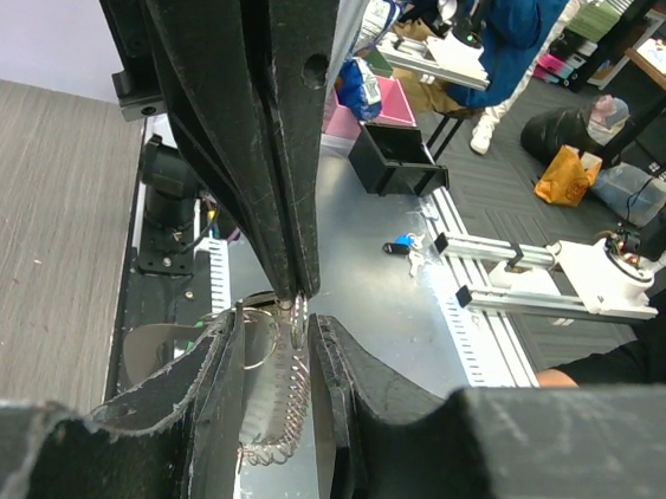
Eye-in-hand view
the yellow bag camera distance: 2.66 meters
object width the yellow bag: 0.26 meters
